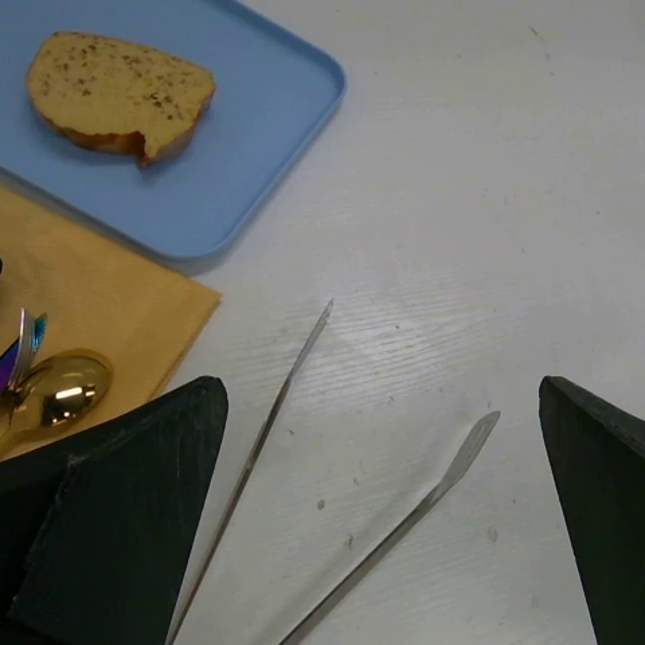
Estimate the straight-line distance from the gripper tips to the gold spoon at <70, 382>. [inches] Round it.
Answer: About 9 inches.
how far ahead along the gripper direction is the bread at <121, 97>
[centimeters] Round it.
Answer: About 26 centimeters.
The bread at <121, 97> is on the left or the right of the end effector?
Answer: Left.
